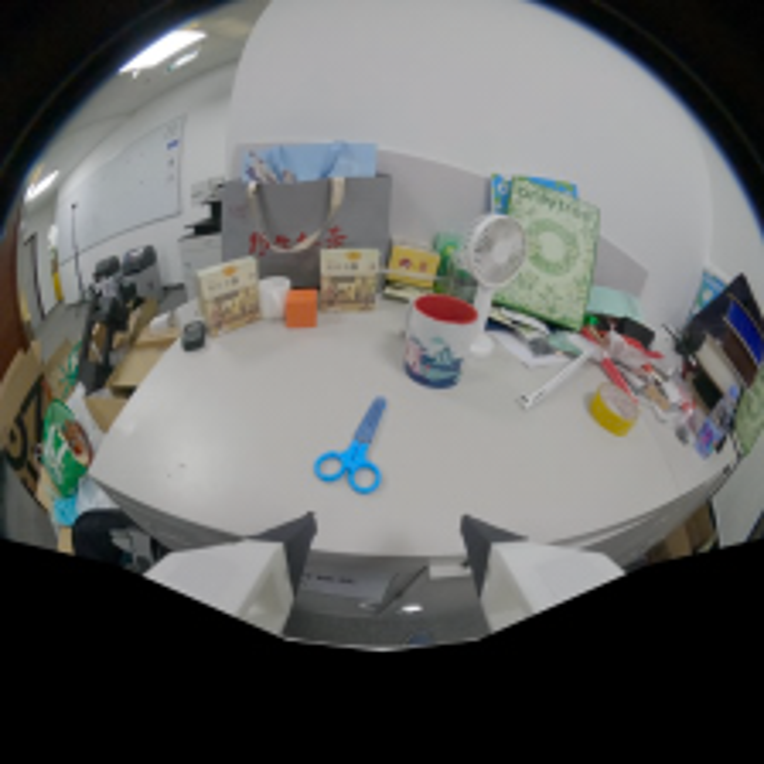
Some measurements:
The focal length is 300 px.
Q: will need to grip the mug seen at (441, 329), how wide is it
A. 0.127 metres
B. 0.047 metres
C. 0.077 metres
D. 0.029 metres
A: C
Q: Distance between the small white fan seen at (496, 247) and the blue scissors seen at (353, 458) please
A. 0.324 metres
B. 0.154 metres
A: A
Q: Farther one, the blue scissors seen at (353, 458) or the grey bag seen at (288, 226)?
A. the blue scissors
B. the grey bag
A: B
Q: What depth does the camera see the small white fan seen at (496, 247) at?
A. 0.353 metres
B. 0.521 metres
A: A
